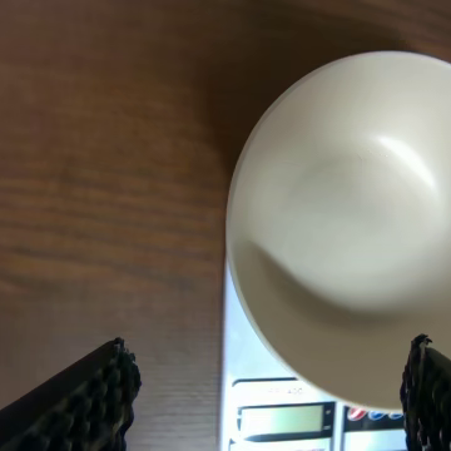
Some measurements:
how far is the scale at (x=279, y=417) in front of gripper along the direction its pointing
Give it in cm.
10.5cm
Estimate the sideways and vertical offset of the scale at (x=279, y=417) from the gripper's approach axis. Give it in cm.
0.4cm to the right, 14.9cm down
